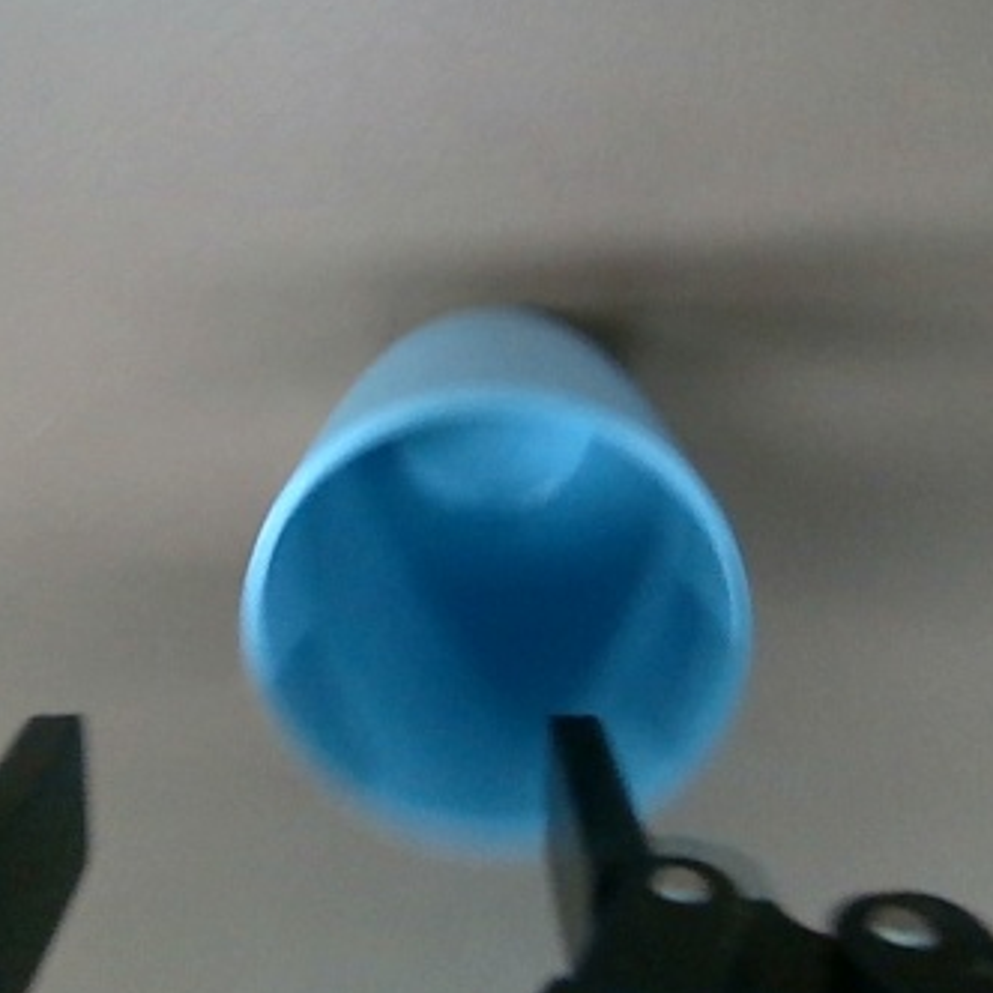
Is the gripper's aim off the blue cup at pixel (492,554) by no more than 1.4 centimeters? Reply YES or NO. NO
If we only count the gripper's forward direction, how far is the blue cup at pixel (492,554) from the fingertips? Looks like 9.8 centimeters.
